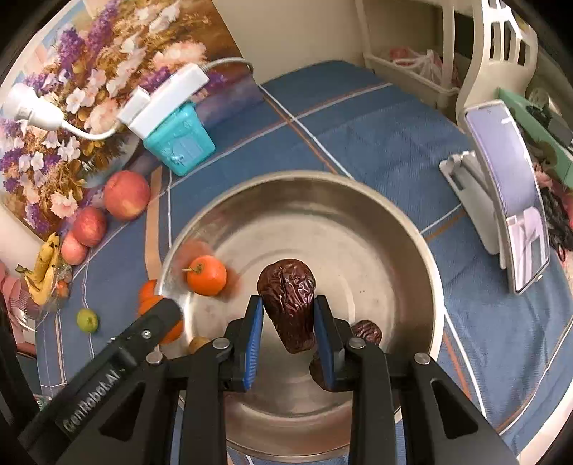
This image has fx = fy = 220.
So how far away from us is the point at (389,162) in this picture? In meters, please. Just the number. 0.194
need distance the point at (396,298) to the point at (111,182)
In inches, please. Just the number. 14.6
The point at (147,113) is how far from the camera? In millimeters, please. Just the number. 186
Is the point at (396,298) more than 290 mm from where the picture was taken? No.
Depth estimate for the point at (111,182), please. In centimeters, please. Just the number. 23.5
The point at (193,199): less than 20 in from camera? Yes.
